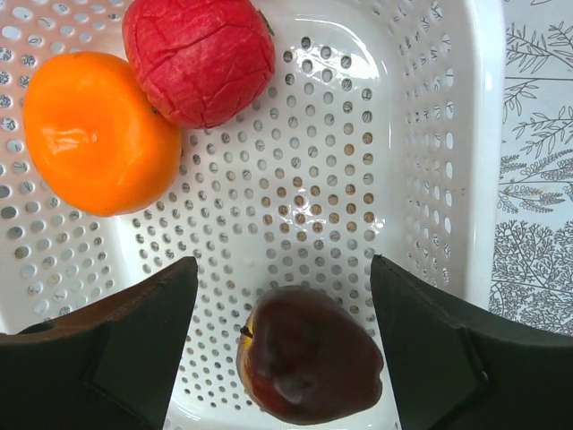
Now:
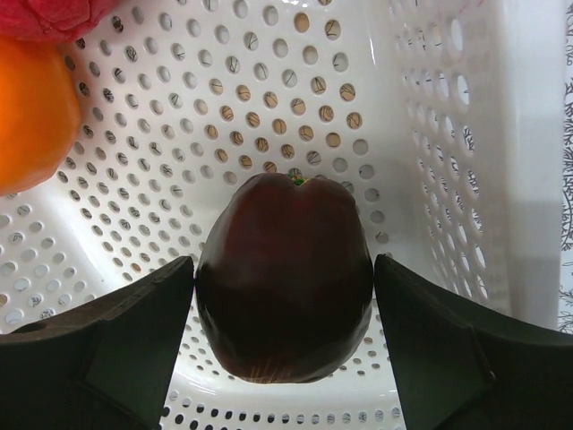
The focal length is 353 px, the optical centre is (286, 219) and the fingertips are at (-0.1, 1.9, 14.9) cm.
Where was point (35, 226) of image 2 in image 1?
[97, 240]
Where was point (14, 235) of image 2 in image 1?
[83, 244]
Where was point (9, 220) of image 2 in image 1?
[83, 232]
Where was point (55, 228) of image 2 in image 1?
[110, 245]
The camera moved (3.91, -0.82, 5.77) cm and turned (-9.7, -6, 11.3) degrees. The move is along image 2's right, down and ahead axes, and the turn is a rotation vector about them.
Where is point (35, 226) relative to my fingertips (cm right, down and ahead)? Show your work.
Match in image 1: (97, 240)
Lens distortion: small
Without the rotation = (97, 240) rotated by (9.7, 6, -11.3) degrees = (144, 212)
Parallax in x = 144 - 35 = 109 px
Pixels from centre = 144 - 286 = -142 px
Depth = (focal length × move right - pixels from centre × move ahead) / parallax = (353 × 3.91 - (-142) × 5.77) / 109 = (1380.23 - (-819.34)) / 109 = 2199.57 / 109 = 20.2 cm
Right of the camera ≈ -14.6 cm
Down from the camera ≈ 0.4 cm
Offset = (right, down, depth) - fingertips = (-14.6, 0.4, 20.2) - (-0.1, 1.9, 14.9) = (-14.5, -1.5, 5.3) cm
Is that point where the fingertips would close? no
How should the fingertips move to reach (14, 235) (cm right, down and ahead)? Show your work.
Match in image 1: (83, 244)
Lens distortion: small
Without the rotation = (83, 244) rotated by (9.7, 6, -11.3) degrees = (133, 218)
Parallax in x = 133 - 14 = 119 px
Pixels from centre = 133 - 286 = -153 px
Depth = (focal length × move right - pixels from centre × move ahead) / parallax = (353 × 3.91 - (-153) × 5.77) / 119 = (1380.23 - (-882.81)) / 119 = 2263.04 / 119 = 19.0 cm
Right of the camera ≈ -14.9 cm
Down from the camera ≈ 0.9 cm
Offset = (right, down, depth) - fingertips = (-14.9, 0.9, 19.0) - (-0.1, 1.9, 14.9) = (-14.8, -1.0, 4.1) cm
Is that point where the fingertips would close? no
